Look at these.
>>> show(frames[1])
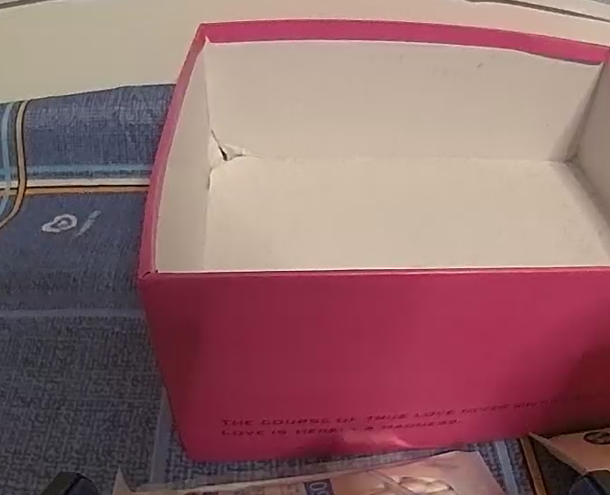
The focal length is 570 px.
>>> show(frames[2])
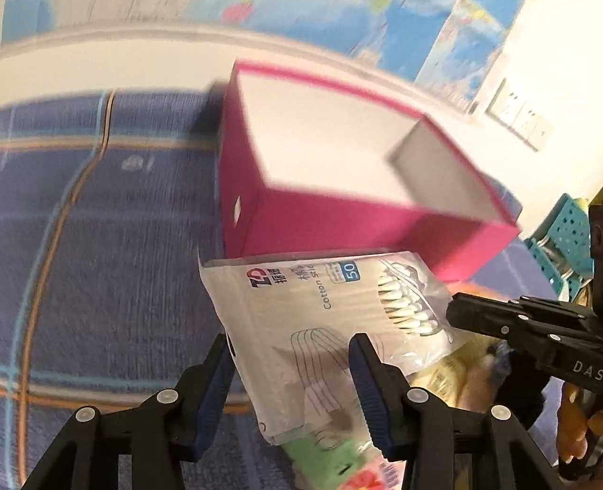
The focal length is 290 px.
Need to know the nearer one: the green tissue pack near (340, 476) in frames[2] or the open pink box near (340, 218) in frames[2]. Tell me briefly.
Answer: Pretty sure it's the green tissue pack.
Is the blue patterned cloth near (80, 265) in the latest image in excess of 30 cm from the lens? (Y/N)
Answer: N
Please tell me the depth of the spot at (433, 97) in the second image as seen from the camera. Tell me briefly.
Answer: 39.3 cm, roughly.
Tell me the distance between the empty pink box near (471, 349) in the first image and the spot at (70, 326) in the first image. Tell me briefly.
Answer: About 20.5 cm, straight-line.
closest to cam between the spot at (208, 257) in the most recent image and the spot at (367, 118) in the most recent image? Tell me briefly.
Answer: It looks like the spot at (208, 257) in the most recent image is nearer.
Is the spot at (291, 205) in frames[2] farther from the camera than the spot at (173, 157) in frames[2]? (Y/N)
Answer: N
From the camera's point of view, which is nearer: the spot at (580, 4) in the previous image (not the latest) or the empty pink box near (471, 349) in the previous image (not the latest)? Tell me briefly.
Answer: I'd say the empty pink box near (471, 349) in the previous image (not the latest).
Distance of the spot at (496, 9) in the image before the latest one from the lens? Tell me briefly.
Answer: Roughly 36.9 cm.
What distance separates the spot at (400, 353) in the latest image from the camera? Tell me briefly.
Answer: Roughly 14.2 cm.
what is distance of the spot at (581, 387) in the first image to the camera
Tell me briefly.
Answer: That's 20.9 cm.
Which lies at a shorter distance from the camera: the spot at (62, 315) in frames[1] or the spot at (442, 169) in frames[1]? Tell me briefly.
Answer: The spot at (62, 315) in frames[1] is nearer the lens.
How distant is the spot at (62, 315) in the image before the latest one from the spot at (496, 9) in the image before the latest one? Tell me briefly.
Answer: About 35.1 cm.
